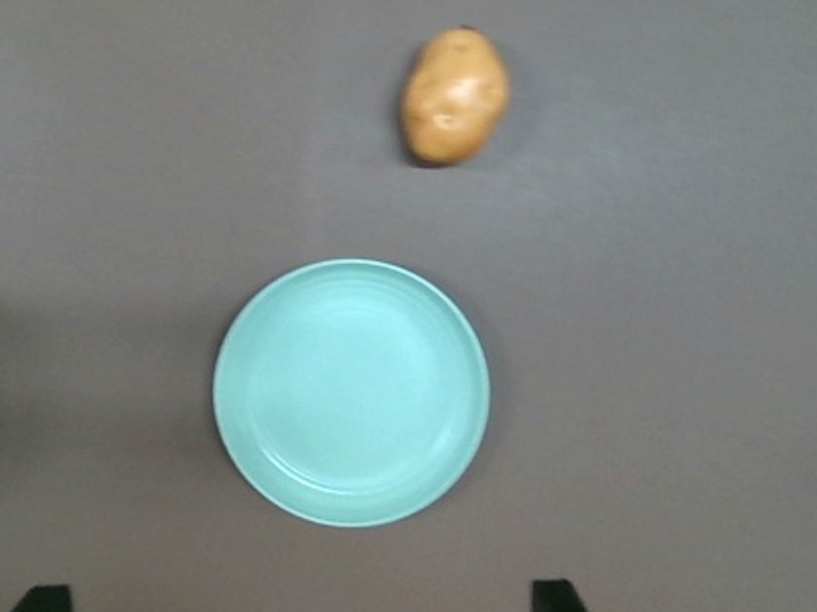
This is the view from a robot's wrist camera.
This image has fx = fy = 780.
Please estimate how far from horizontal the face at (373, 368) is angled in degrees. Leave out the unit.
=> 0
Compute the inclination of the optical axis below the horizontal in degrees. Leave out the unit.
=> 83
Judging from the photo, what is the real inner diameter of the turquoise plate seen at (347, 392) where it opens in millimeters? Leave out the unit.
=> 185
